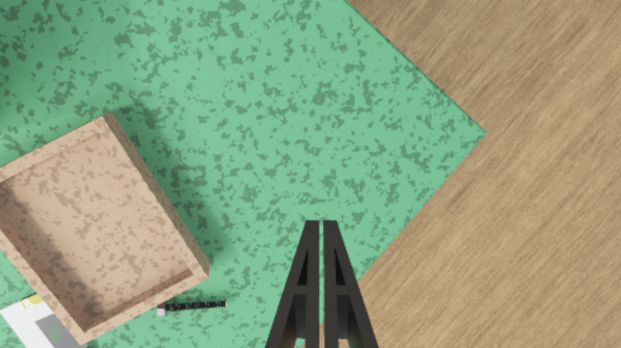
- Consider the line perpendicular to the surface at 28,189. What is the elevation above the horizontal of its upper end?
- 90 deg
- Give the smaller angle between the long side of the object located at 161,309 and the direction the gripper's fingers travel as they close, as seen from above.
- 3 deg
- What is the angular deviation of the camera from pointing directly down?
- 20 deg
